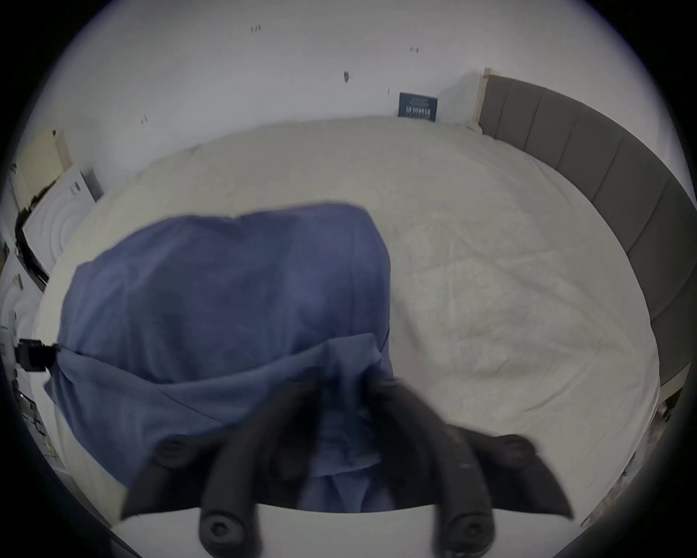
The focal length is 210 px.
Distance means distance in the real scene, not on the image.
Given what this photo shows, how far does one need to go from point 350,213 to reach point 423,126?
25.04 inches

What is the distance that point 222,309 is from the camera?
0.14 meters

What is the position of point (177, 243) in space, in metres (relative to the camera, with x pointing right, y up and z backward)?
(-0.191, 0.040, -0.176)

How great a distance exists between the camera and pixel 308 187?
0.852 ft

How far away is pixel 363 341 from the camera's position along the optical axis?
11.4 centimetres

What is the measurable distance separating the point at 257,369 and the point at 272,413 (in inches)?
2.55

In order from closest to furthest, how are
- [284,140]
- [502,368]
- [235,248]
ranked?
[502,368]
[235,248]
[284,140]

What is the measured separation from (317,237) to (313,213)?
3.6cm

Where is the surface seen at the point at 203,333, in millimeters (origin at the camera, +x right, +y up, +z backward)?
(-110, -41, -129)

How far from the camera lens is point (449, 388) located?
120 mm

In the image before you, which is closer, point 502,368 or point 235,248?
point 502,368

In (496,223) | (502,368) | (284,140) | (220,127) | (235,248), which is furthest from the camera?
(220,127)

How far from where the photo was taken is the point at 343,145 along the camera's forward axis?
0.37 meters

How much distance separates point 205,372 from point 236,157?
0.46 meters

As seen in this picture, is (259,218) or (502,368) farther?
(259,218)

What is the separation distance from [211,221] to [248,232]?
0.204 feet

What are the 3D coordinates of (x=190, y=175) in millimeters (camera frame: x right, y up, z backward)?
(-369, 243, -347)

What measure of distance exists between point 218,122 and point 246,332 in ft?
3.24

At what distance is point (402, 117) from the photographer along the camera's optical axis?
0.69m

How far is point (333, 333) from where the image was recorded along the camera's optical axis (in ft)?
0.42

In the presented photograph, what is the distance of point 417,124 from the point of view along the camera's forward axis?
56.3cm

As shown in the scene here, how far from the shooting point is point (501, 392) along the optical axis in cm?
11.2

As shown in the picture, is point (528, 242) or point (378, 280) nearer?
point (378, 280)
